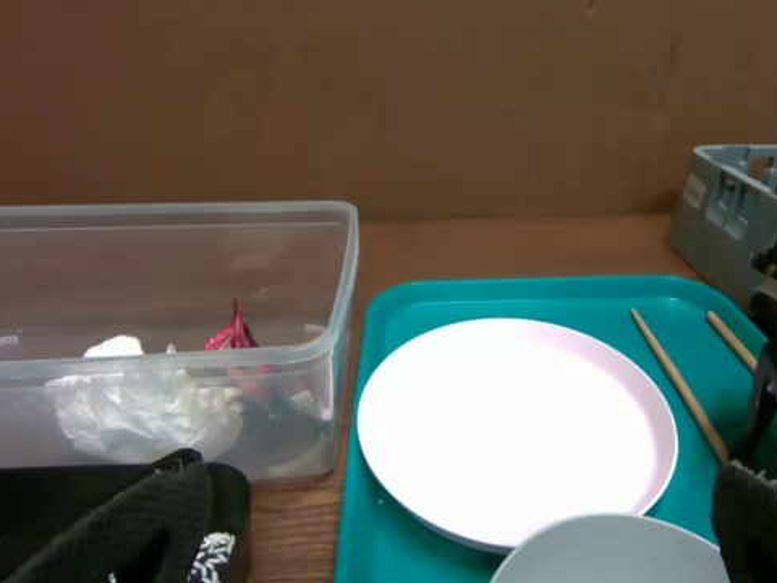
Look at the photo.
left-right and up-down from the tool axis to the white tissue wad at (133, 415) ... left 15.4 cm, then down 8.7 cm
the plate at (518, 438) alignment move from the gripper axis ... right 3.3 cm, then down 14.5 cm
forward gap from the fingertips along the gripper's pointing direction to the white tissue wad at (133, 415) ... 12.3 cm
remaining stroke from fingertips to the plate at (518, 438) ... 17.5 cm
